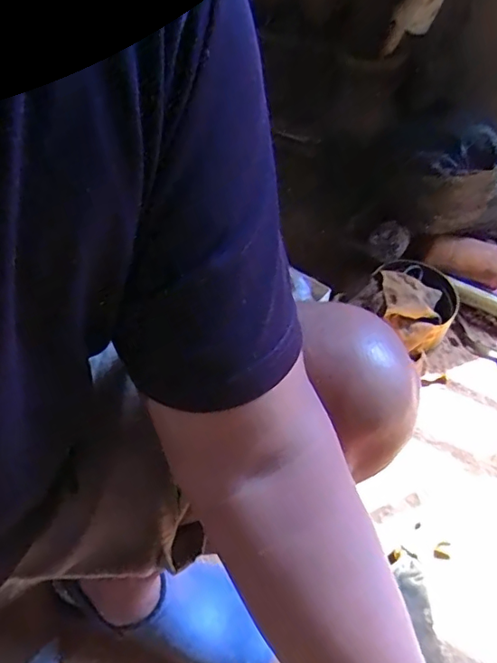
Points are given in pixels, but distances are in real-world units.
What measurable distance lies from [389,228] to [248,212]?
2.345 ft

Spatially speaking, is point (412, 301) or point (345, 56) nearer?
point (412, 301)

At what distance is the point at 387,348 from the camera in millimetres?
341

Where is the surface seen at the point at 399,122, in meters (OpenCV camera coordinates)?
(0.268, -0.370, 0.938)

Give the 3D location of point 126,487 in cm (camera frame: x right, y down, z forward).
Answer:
(-8.5, 10.8, 36.7)

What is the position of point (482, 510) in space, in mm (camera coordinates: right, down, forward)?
(329, 252, 753)

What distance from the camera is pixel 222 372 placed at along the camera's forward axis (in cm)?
26.0

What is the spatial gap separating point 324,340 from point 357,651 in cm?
17.5

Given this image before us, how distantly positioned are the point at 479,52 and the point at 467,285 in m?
0.388

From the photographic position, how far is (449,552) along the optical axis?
0.713m

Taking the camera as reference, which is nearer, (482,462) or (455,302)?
(482,462)

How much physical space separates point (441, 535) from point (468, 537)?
0.038 metres

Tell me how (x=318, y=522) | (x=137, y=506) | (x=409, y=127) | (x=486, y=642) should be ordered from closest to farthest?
1. (x=318, y=522)
2. (x=137, y=506)
3. (x=486, y=642)
4. (x=409, y=127)

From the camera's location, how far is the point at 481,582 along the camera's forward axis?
0.683 meters

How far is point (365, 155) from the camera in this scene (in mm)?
963

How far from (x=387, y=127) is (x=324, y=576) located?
33.50 inches

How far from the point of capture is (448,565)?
27.59 inches

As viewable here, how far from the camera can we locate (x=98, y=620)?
1.878 feet

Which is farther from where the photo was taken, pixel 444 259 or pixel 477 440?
pixel 444 259

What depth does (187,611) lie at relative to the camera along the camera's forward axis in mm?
603

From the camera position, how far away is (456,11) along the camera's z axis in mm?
915

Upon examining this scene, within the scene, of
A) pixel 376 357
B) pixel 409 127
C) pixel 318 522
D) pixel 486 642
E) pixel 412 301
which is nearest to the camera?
pixel 318 522

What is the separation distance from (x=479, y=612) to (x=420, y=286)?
484 mm
